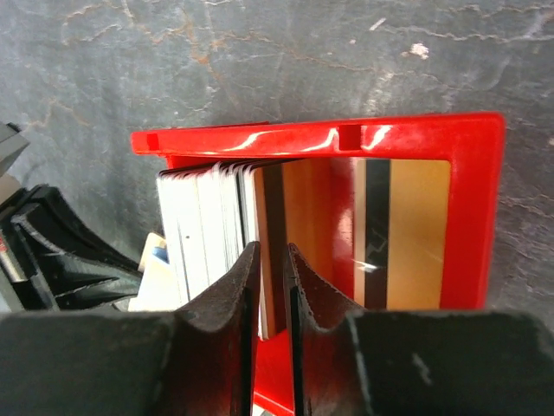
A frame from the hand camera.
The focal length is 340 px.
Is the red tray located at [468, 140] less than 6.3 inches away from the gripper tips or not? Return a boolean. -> True
